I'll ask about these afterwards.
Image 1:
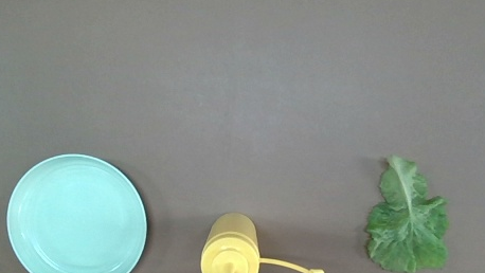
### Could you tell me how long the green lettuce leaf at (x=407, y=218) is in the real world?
158 mm

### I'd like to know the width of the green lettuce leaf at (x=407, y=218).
110 mm

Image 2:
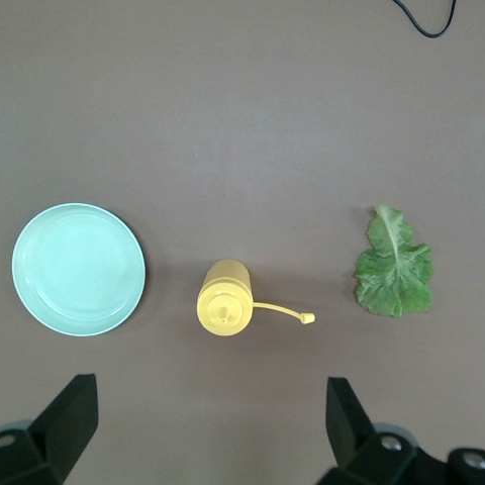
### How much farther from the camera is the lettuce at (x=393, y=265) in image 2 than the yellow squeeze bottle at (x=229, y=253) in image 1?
145 mm

